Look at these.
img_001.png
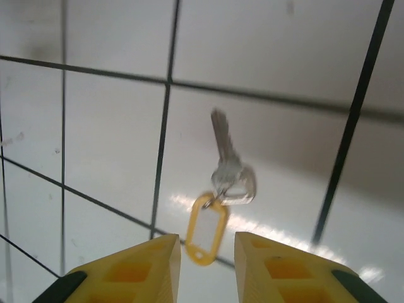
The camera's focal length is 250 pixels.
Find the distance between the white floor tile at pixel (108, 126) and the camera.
Roughly 18.0 centimeters.
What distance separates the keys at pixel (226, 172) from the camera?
Roughly 14.2 centimeters.
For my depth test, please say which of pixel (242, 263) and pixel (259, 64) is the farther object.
Pixel (259, 64).
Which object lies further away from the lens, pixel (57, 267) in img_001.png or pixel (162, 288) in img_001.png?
Pixel (57, 267) in img_001.png.
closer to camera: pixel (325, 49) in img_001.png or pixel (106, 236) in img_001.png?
Pixel (325, 49) in img_001.png.
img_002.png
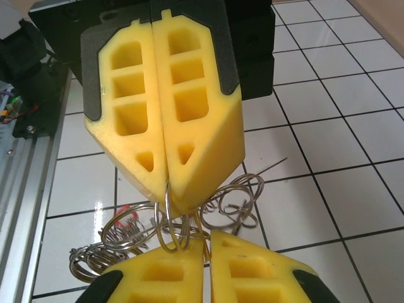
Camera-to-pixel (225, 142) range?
Roughly 7.8 centimeters.
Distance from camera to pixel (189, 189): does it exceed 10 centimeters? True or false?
False.
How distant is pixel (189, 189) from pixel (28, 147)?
Roughly 45.7 centimeters.
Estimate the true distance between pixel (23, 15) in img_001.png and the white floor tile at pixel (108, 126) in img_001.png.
Roughly 12.6 centimeters.
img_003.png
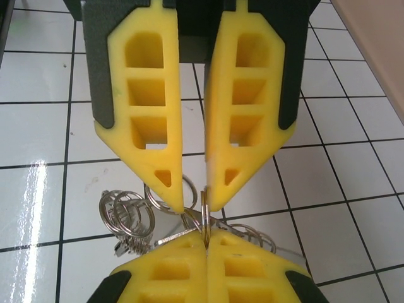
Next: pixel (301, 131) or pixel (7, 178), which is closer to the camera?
Pixel (7, 178).
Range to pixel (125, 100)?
Roughly 7.3 centimeters.
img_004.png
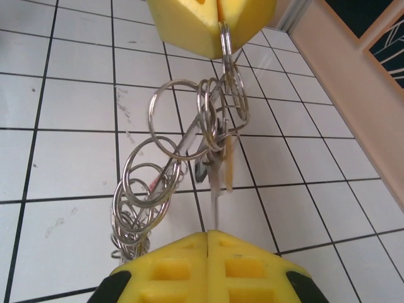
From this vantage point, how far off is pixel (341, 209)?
Roughly 41.4 centimeters.
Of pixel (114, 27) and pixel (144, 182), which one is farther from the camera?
Pixel (114, 27).
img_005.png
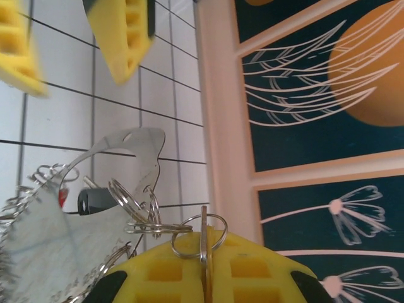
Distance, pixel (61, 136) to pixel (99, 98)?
Roughly 10.0 centimeters.
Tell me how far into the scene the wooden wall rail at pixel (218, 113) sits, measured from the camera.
Roughly 69.1 centimeters.
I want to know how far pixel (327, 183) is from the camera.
Roughly 49.5 centimeters.
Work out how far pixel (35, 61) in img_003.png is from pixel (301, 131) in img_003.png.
Roughly 44.7 centimeters.
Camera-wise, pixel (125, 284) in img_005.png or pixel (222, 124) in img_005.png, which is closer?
Pixel (125, 284) in img_005.png.
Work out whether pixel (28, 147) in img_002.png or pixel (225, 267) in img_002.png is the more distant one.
Pixel (28, 147) in img_002.png.
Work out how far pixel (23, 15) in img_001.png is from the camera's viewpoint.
Roughly 20.4 centimeters.
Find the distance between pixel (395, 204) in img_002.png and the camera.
Roughly 35.2 centimeters.
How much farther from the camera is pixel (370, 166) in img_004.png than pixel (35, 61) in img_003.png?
12.0 centimeters.
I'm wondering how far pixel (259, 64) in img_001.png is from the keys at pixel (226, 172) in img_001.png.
Roughly 6.0 centimeters.
